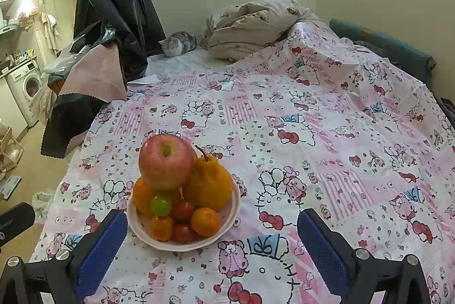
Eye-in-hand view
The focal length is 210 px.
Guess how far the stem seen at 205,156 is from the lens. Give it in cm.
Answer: 31.7
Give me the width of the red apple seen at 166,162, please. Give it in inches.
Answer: 3.1
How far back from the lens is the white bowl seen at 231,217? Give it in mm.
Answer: 315
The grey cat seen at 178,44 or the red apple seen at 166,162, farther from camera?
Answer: grey cat
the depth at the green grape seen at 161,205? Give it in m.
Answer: 0.290
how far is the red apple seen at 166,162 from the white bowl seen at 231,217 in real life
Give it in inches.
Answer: 5.3
